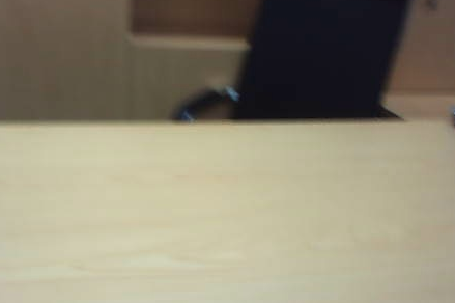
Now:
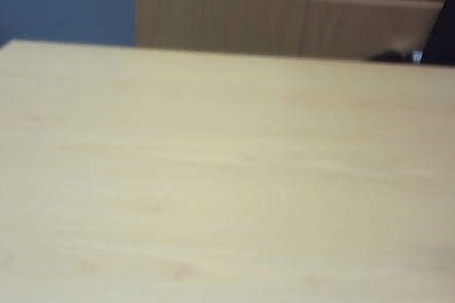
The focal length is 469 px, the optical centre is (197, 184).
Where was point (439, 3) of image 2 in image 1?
[245, 44]
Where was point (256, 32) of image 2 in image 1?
[81, 76]
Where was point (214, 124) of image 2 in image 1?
[40, 226]
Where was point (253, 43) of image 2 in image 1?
[80, 86]
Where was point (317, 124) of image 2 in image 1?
[141, 209]
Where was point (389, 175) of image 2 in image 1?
[205, 264]
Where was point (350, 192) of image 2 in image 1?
[173, 292]
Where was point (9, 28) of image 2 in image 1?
out of view
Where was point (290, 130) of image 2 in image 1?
[117, 221]
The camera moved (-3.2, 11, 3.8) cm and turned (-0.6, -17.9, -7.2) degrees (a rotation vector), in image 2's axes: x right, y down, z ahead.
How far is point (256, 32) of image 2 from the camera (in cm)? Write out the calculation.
In image 1: (81, 76)
Lens distortion: small
Corrected for the turn = (81, 76) rotated by (0.6, 17.9, 7.2) degrees = (244, 69)
Shift in y = 69 - 32 = 37 px
Pixels from centre = 69 - 184 = -115 px
Depth = (focal length * move down - pixels from centre * move ahead) / shift = (469 * 11 - (-115) * 3.8) / 37 = (5159 - (-437)) / 37 = 5596 / 37 = 151.2 cm
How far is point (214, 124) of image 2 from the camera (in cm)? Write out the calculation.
In image 1: (40, 226)
Lens distortion: small
Corrected for the turn = (40, 226) rotated by (0.6, 17.9, 7.2) degrees = (188, 209)
Shift in y = 209 - 124 = 85 px
Pixels from centre = 209 - 184 = 25 px
Depth = (focal length * move down - pixels from centre * move ahead) / shift = (469 * 11 - 25 * 3.8) / 85 = (5159 - 95) / 85 = 5064 / 85 = 59.6 cm
